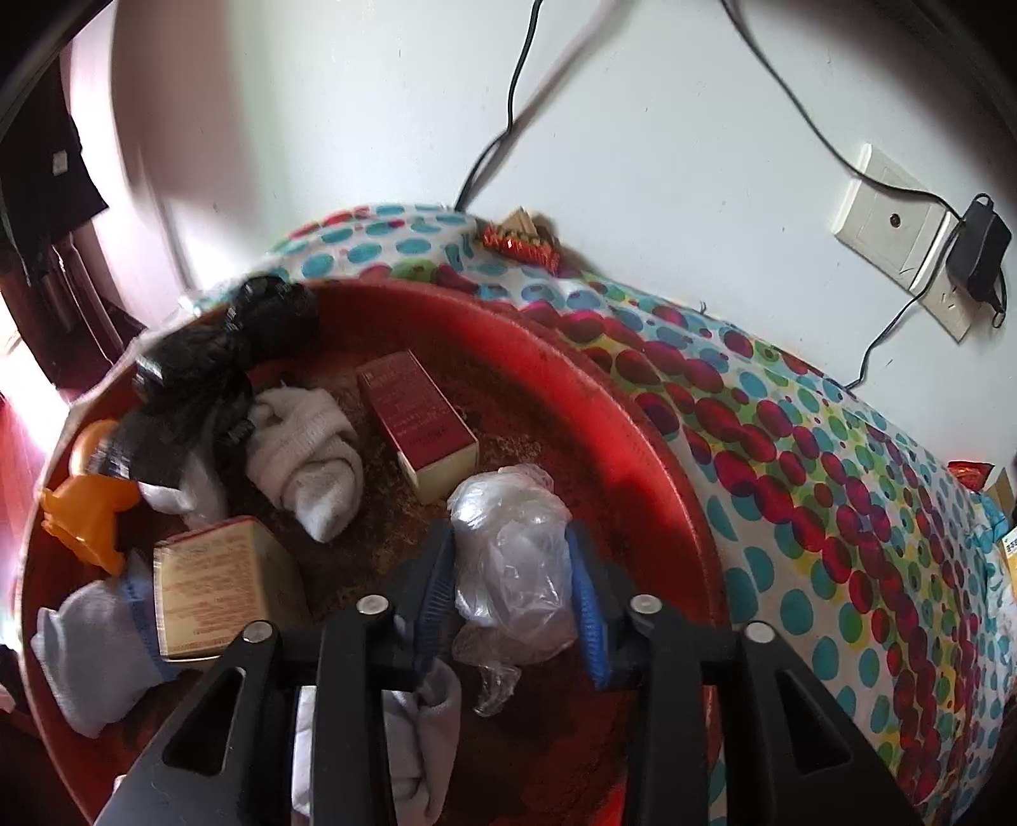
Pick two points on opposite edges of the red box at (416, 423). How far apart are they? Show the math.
Real size ≈ 3.0 cm
Edges: (386, 441), (450, 405)
Size in pixels = √((450 − 386)² + (441 − 405)²) = 73 px
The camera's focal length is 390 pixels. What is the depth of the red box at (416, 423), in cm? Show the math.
Depth = focal length × real size ÷ size in pixels = 390 × 3.0 ÷ 73 = 16.0 cm
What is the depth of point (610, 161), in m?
0.229
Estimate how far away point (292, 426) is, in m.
0.139
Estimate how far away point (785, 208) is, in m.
0.191
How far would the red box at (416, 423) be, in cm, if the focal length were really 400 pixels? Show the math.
Depth = focal length × real size ÷ size in pixels = 400 × 3.0 ÷ 73 = 16.4 cm
